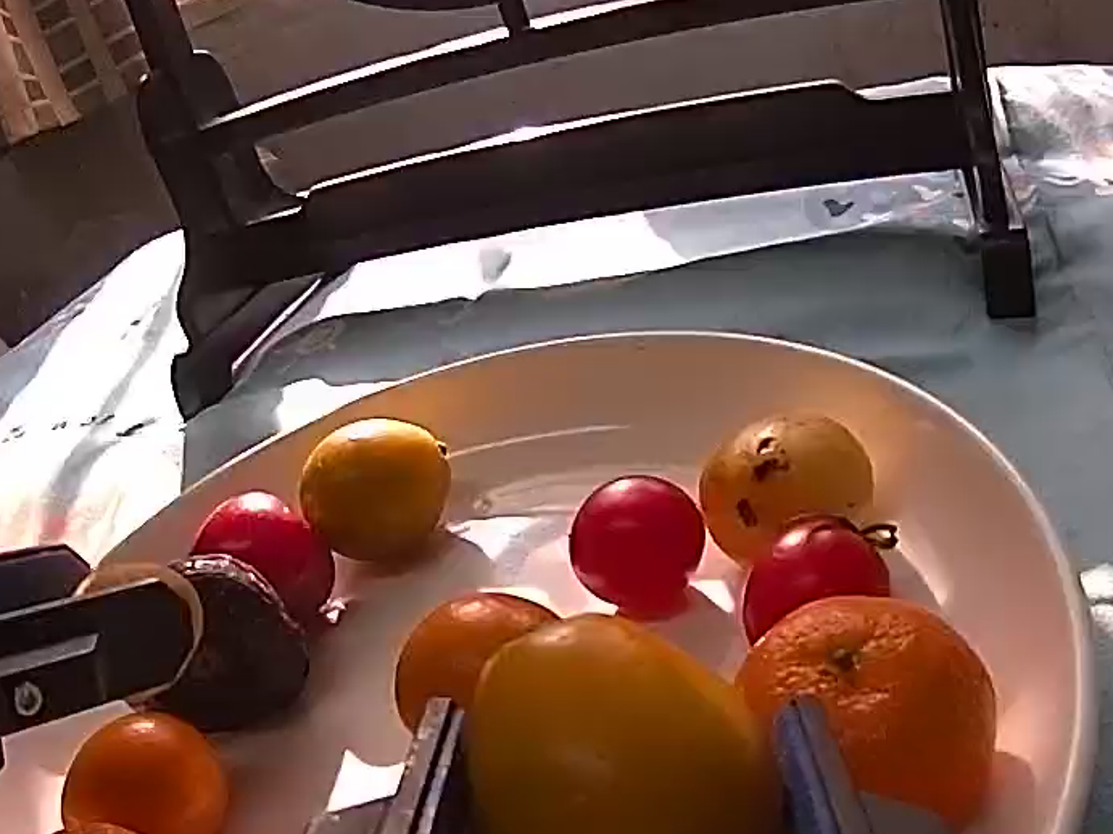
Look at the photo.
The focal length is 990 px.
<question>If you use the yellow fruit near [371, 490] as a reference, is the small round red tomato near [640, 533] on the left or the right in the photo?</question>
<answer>Right</answer>
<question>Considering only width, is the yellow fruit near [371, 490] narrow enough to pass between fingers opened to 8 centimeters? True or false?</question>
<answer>True</answer>
